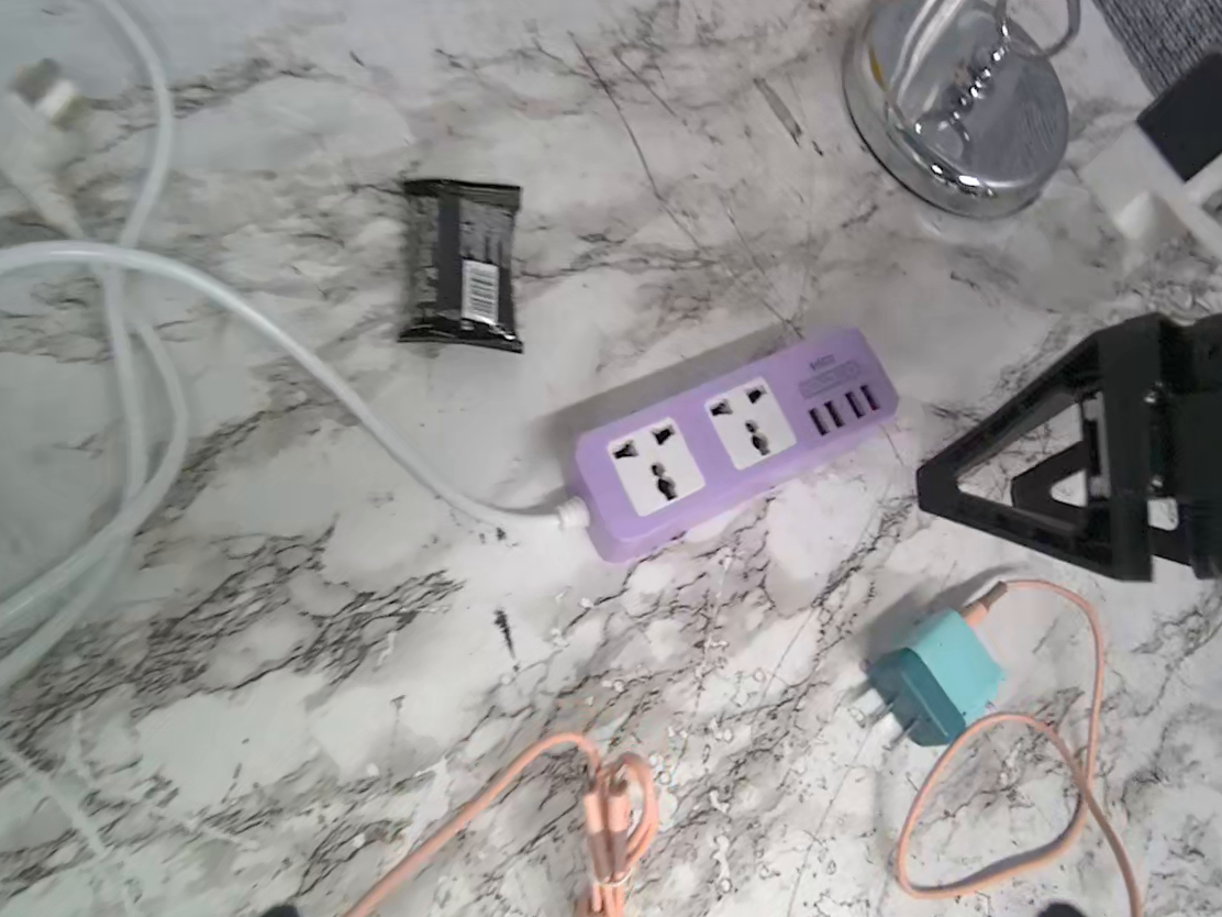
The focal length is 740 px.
What's the teal charger cube's width? Measure in mm. Return JSON. Answer: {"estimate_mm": 49}
Could a parallel gripper set to 20 millimeters close around the purple power strip? Return JSON. Answer: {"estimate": false}
How far from the teal charger cube seen at column 942, row 678 is the purple power strip seen at column 708, row 449? Measure in mm. Return JSON. Answer: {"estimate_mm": 136}
